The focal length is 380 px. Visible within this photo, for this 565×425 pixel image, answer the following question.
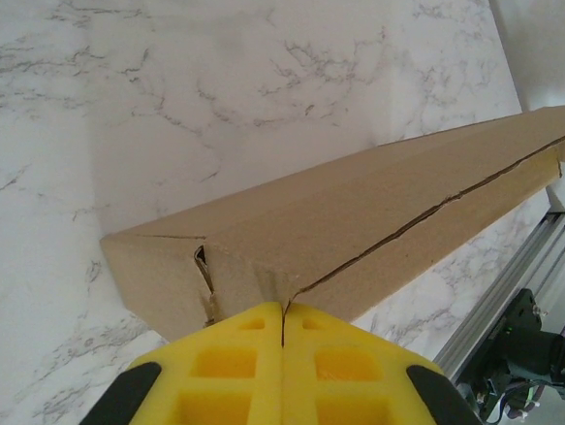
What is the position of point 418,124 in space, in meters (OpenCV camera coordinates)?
(0.159, -0.103, 0.443)

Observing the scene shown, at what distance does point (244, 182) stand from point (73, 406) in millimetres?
190

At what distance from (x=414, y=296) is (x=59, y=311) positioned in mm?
341

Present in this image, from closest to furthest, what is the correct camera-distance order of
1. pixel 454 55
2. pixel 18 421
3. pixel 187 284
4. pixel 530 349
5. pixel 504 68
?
1. pixel 187 284
2. pixel 18 421
3. pixel 530 349
4. pixel 454 55
5. pixel 504 68

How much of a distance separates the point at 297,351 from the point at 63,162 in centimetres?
22.5

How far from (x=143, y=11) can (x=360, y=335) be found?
283 mm

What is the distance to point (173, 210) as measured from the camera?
274 millimetres

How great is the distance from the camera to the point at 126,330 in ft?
0.823

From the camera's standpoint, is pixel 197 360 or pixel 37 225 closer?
pixel 197 360

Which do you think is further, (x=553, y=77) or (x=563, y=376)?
(x=553, y=77)

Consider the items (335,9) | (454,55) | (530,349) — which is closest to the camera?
(335,9)

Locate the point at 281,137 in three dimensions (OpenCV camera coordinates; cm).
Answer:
(-0.1, -6.6, 33.2)

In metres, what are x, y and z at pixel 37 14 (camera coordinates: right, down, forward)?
(-0.154, -0.124, 0.232)

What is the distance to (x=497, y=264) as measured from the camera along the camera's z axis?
52.5cm

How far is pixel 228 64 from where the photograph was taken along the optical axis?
1.005ft

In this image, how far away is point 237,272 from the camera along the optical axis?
12.0cm

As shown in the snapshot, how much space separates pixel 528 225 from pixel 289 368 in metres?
0.645

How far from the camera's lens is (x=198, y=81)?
29.1cm

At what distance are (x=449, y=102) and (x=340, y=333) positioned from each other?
0.484 m

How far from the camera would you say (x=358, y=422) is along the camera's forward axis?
2.40 inches

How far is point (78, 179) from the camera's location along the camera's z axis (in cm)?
24.1

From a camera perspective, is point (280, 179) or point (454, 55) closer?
point (280, 179)

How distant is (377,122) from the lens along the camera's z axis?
40.4 centimetres
